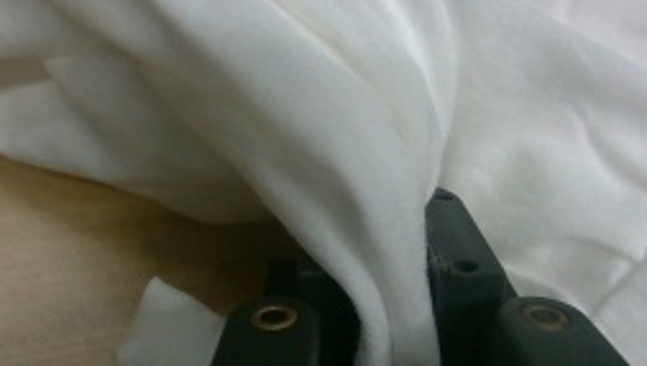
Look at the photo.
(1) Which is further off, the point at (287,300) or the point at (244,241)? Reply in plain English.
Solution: Looking at the point at (287,300) and the point at (244,241), the one further back is the point at (244,241).
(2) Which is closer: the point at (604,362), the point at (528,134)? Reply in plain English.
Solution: From the camera's viewpoint, the closer of the point at (604,362) and the point at (528,134) is the point at (604,362).
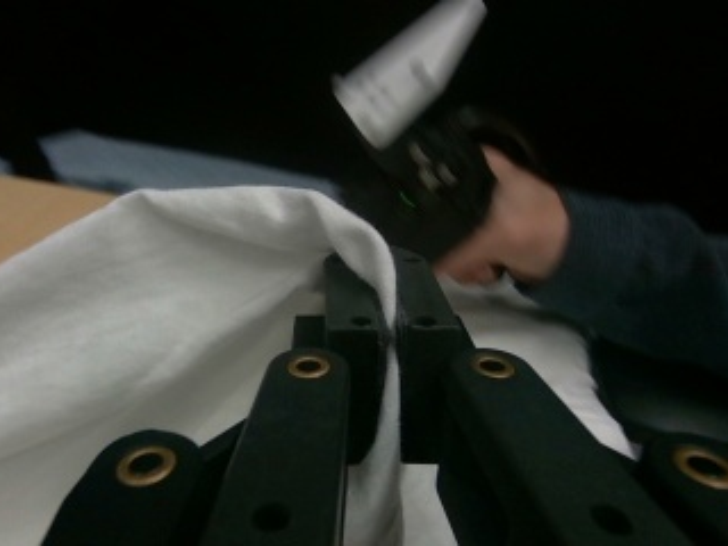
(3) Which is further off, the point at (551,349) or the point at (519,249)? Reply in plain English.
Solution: Looking at the point at (551,349) and the point at (519,249), the one further back is the point at (551,349).
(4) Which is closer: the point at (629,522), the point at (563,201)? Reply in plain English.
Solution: From the camera's viewpoint, the closer of the point at (629,522) and the point at (563,201) is the point at (629,522).
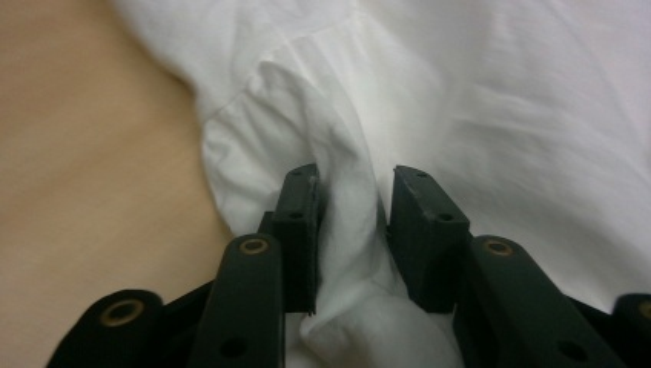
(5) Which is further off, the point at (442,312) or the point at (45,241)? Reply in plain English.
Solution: Looking at the point at (442,312) and the point at (45,241), the one further back is the point at (45,241).
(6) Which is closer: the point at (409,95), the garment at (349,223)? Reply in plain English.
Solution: From the camera's viewpoint, the closer of the point at (409,95) and the garment at (349,223) is the garment at (349,223).
